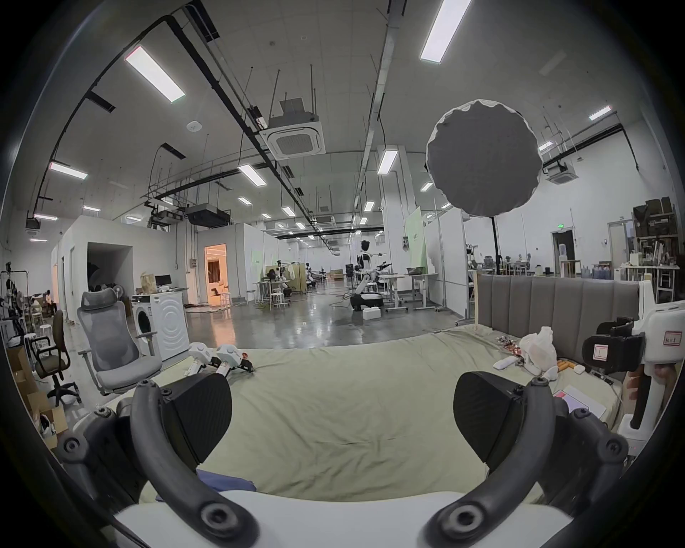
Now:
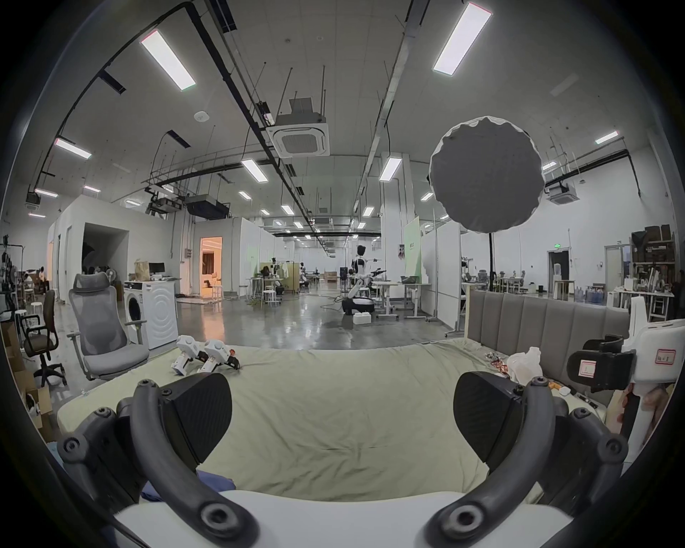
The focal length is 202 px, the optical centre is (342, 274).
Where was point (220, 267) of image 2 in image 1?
[226, 274]
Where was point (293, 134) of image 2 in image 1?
[287, 135]
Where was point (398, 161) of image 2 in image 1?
[395, 153]
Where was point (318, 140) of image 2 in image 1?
[313, 139]
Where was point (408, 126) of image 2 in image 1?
[401, 117]
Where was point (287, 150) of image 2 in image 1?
[283, 152]
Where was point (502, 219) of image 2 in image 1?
[503, 202]
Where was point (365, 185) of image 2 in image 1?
[364, 180]
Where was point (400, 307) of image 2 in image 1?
[409, 299]
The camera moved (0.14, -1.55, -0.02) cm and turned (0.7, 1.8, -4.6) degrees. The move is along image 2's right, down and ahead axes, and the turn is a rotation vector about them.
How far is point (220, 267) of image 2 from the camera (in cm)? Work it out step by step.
Match in image 1: (226, 274)
Lens distortion: too large to triangulate
Depth ≈ 650.8 cm
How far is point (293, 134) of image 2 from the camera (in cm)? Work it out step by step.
Match in image 1: (287, 135)
Lens distortion: too large to triangulate
Depth ≈ 281.8 cm
